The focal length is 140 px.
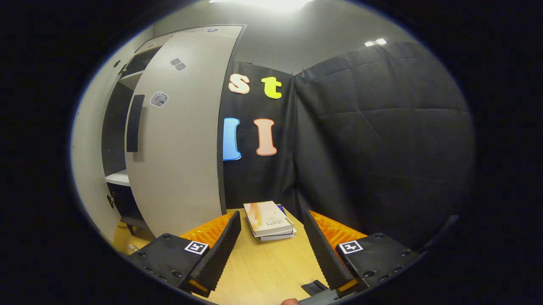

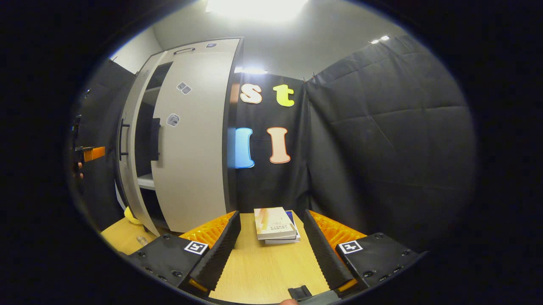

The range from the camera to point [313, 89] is 40.7 inches.
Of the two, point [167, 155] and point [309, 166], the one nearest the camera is point [167, 155].
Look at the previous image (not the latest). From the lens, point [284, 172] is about 42.8 inches away.
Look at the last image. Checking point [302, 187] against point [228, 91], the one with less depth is point [228, 91].
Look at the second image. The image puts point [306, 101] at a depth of 44.7 inches.
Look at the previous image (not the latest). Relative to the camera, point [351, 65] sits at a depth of 23.1 inches.
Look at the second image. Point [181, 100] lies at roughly 13.0 inches from the camera.
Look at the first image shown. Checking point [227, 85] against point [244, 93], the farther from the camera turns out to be point [244, 93].
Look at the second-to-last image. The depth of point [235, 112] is 33.3 inches.
